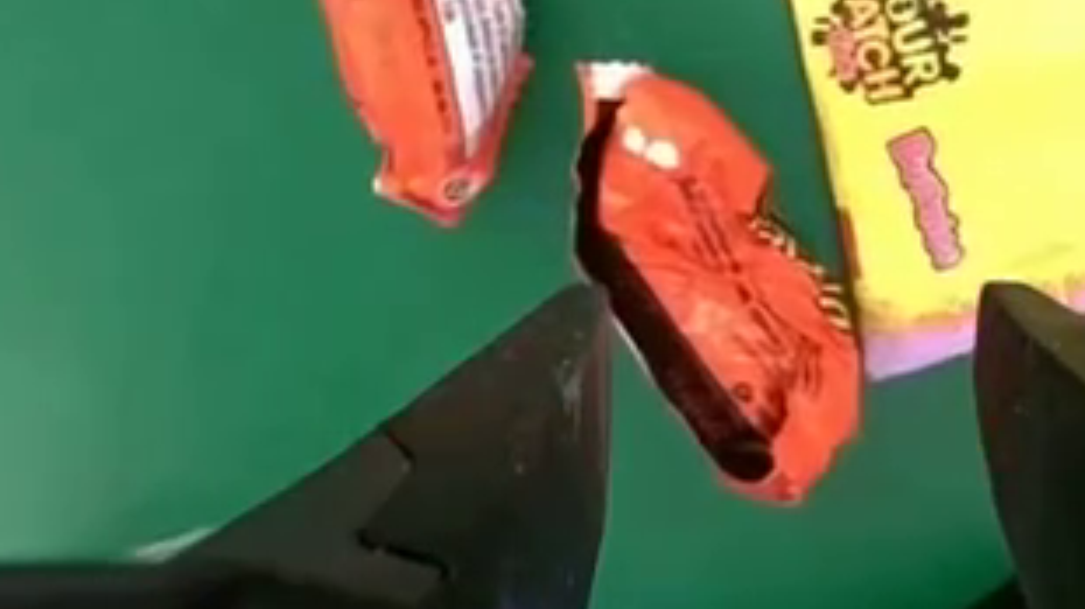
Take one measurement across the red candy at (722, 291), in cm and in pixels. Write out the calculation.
Real size ≈ 7.2 cm
Edges: (578, 69), (831, 460)
Size in pixels = sqrt((831 - 578)^2 + (460 - 69)^2) = 466 px
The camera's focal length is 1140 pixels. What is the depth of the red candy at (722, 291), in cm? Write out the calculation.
Depth = focal length * real size / size in pixels = 1140 * 7.2 / 466 = 17.6 cm
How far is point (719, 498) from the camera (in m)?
0.20
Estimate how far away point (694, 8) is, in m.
0.19
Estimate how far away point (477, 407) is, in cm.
7.7
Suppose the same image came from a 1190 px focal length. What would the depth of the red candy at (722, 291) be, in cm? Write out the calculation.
Depth = focal length * real size / size in pixels = 1190 * 7.2 / 466 = 18.4 cm
